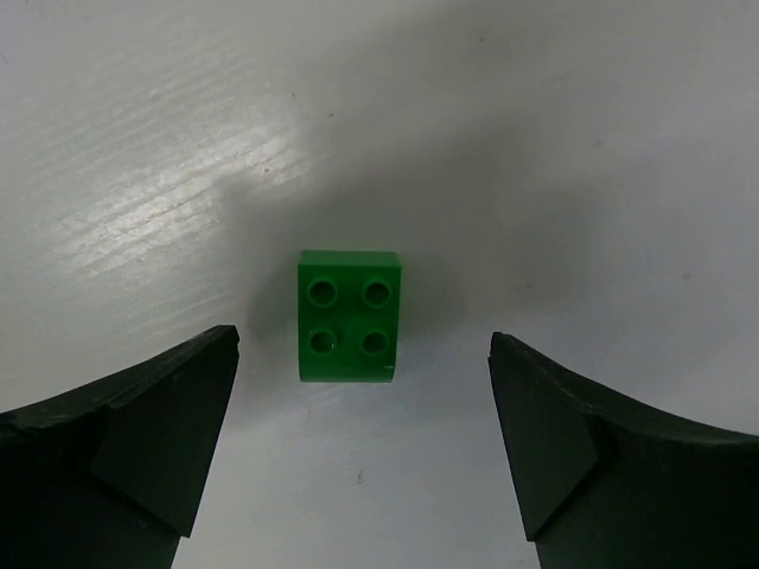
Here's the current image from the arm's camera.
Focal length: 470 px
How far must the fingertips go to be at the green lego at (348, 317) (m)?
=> approx 0.010m
